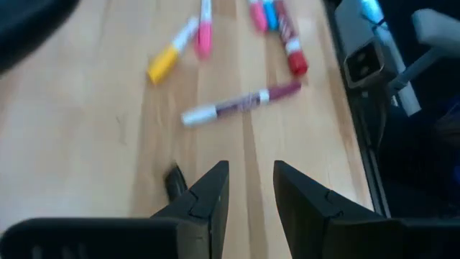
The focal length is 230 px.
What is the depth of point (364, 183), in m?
0.245
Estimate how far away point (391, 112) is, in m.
0.255
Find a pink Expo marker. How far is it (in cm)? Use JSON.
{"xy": [203, 42], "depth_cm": 22.8}
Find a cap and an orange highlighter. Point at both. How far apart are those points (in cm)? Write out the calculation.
Cap: pixel (195, 117), depth ≈ 19.8 cm
Orange highlighter: pixel (163, 62), depth ≈ 20.4 cm
Gap in the image plane ≈ 5.7 cm
Depth gap = 20.4 − 19.8 = 0.6 cm
Straight-line distance = √(gap in the image plane² + depth gap²) = √(5.7² + 0.6²) = 5.7 cm
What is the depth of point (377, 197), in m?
0.244
